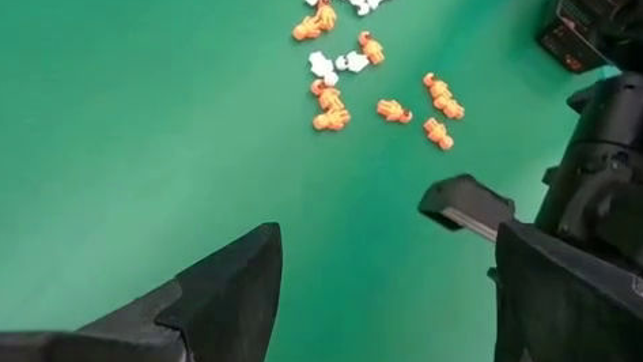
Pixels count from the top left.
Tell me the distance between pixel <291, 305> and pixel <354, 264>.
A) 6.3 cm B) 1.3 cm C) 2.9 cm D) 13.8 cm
A
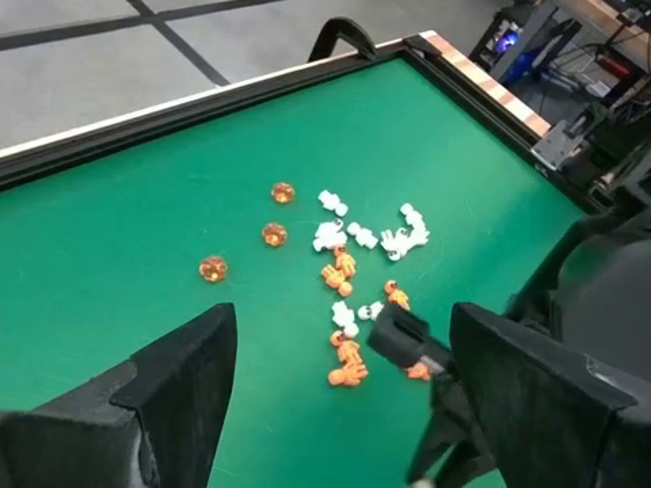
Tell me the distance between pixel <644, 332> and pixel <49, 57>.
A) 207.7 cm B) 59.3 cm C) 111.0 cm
A
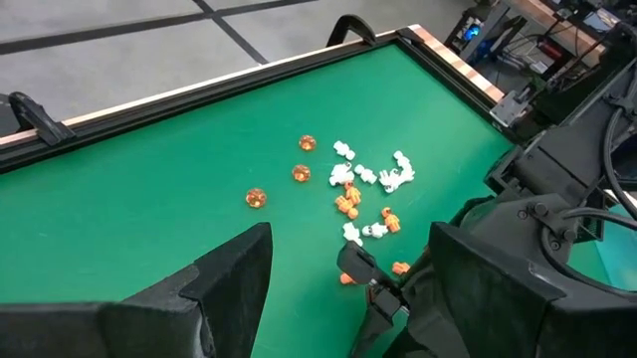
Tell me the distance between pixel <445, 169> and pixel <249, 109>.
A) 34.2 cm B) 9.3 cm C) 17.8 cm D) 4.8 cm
A
